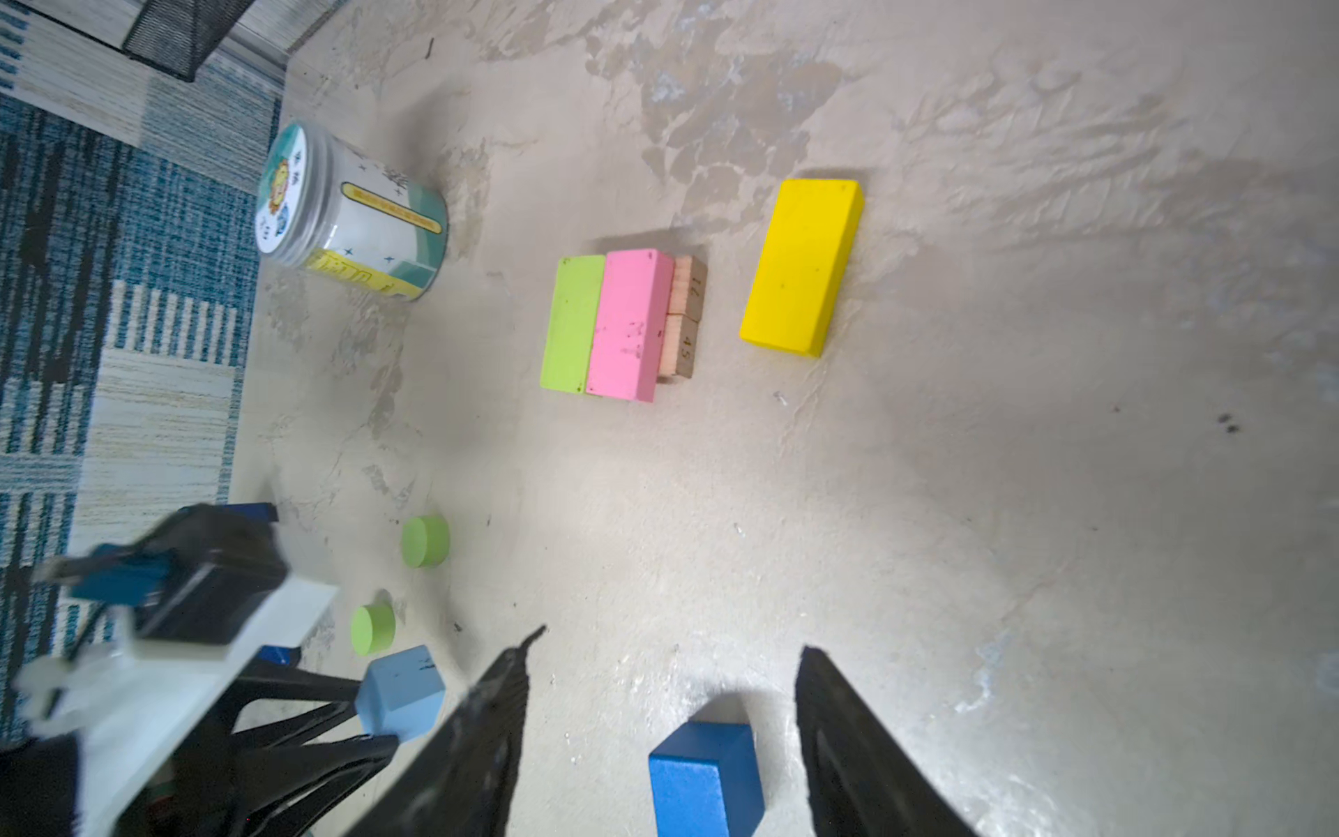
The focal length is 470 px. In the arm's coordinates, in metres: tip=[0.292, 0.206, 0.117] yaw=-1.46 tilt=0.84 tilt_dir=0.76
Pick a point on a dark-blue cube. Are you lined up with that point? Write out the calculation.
Dark-blue cube: pixel (704, 762)
Where the gripper would land if lowered vertically: (809, 595)
Error right in the picture ≈ -0.031 m
Error up in the picture ≈ -0.051 m
Picture right, in the arm's axes = (cos(yaw), sin(yaw)) = (cos(-1.46), sin(-1.46)) = (0.111, -0.994)
Picture up, in the arm's axes = (-sin(yaw), cos(yaw)) = (0.994, 0.111)
Move = error right × picture right + error up × picture up = -0.031 × (0.111, -0.994) + (-0.051) × (0.994, 0.111) = (-0.054, 0.025) m
New position = tip + move = (0.292, 0.206) + (-0.054, 0.025) = (0.238, 0.231) m
Length of the move = √((-0.054)² + 0.025²) = 0.060 m
Lined up (within 0.02 m)? 0.060 ≥ 0.02, so no
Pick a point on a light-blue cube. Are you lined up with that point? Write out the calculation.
Light-blue cube: pixel (402, 692)
Where the gripper would land if lowered vertically: (809, 595)
Error right in the picture ≈ -0.194 m
Error up in the picture ≈ -0.056 m
Picture right, in the arm's axes = (cos(yaw), sin(yaw)) = (cos(-1.46), sin(-1.46)) = (0.111, -0.994)
Picture up, in the arm's axes = (-sin(yaw), cos(yaw)) = (0.994, 0.111)
Move = error right × picture right + error up × picture up = -0.194 × (0.111, -0.994) + (-0.056) × (0.994, 0.111) = (-0.077, 0.187) m
New position = tip + move = (0.292, 0.206) + (-0.077, 0.187) = (0.215, 0.393) m
Length of the move = √((-0.077)² + 0.187²) = 0.202 m
Lined up (within 0.02 m)? 0.202 ≥ 0.02, so no
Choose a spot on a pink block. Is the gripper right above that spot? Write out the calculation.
Pink block: pixel (639, 271)
Where the gripper would land if lowered vertically: (809, 595)
Error right in the picture ≈ -0.056 m
Error up in the picture ≈ 0.123 m
Picture right, in the arm's axes = (cos(yaw), sin(yaw)) = (cos(-1.46), sin(-1.46)) = (0.111, -0.994)
Picture up, in the arm's axes = (-sin(yaw), cos(yaw)) = (0.994, 0.111)
Move = error right × picture right + error up × picture up = -0.056 × (0.111, -0.994) + 0.123 × (0.994, 0.111) = (0.116, 0.069) m
New position = tip + move = (0.292, 0.206) + (0.116, 0.069) = (0.408, 0.275) m
Length of the move = √(0.116² + 0.069²) = 0.135 m
Lined up (within 0.02 m)? 0.135 ≥ 0.02, so no
